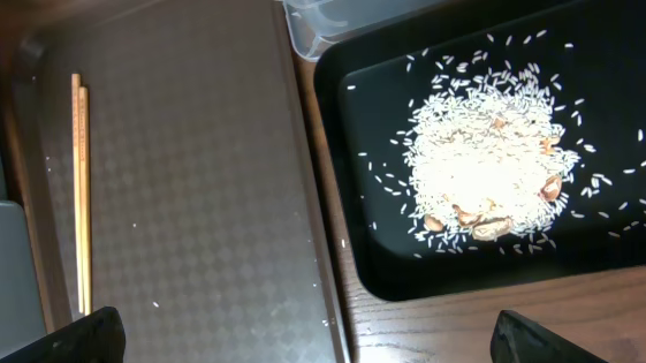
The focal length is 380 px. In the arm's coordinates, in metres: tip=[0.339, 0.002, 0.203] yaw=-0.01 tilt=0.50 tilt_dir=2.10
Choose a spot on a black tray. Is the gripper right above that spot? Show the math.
Black tray: pixel (617, 68)
Where the gripper would land: (375, 248)
Offset right in the image ≈ 0.160 m
Offset up in the image ≈ 0.128 m
Image right, in the arm's axes = (cos(yaw), sin(yaw)) = (cos(-0.01), sin(-0.01)) = (1.000, -0.010)
Image up, in the arm's axes = (-sin(yaw), cos(yaw)) = (0.010, 1.000)
Move = offset right * image right + offset up * image up = 0.160 * (1.000, -0.010) + 0.128 * (0.010, 1.000) = (0.161, 0.126) m
Goal = tip + move = (0.339, 0.002) + (0.161, 0.126) = (0.500, 0.128) m
Distance to move = sqrt(0.161^2 + 0.126^2) = 0.204 m
Lined up (within 0.02 m)? 0.204 >= 0.02, so no
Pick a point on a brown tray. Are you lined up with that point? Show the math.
Brown tray: pixel (212, 264)
Where the gripper would land: (375, 248)
Offset right in the image ≈ -0.146 m
Offset up in the image ≈ -0.020 m
Image right, in the arm's axes = (cos(yaw), sin(yaw)) = (cos(-0.01), sin(-0.01)) = (1.000, -0.010)
Image up, in the arm's axes = (-sin(yaw), cos(yaw)) = (0.010, 1.000)
Move = offset right * image right + offset up * image up = -0.146 * (1.000, -0.010) + (-0.020) * (0.010, 1.000) = (-0.146, -0.019) m
Goal = tip + move = (0.339, 0.002) + (-0.146, -0.019) = (0.193, -0.017) m
Distance to move = sqrt((-0.146)^2 + (-0.019)^2) = 0.147 m
Lined up (within 0.02 m)? 0.147 >= 0.02, so no
